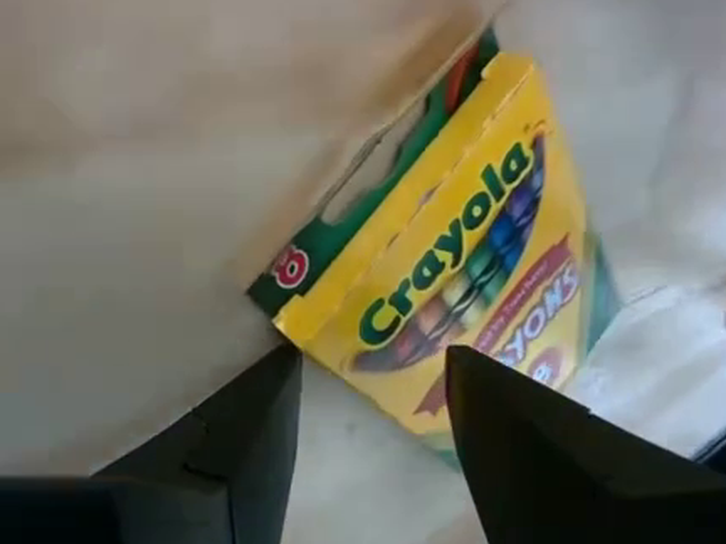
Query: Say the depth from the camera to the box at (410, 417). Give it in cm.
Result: Estimated at 12.2 cm.
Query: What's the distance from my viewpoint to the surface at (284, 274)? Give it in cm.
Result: The depth is 9.6 cm.
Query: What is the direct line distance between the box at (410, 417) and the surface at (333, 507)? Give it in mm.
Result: About 32 mm, straight-line.
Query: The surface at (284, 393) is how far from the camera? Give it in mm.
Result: It's roughly 86 mm from the lens.
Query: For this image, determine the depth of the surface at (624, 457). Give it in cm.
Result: Roughly 6.5 cm from the viewpoint.
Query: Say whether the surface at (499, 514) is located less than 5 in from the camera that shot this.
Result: Yes.
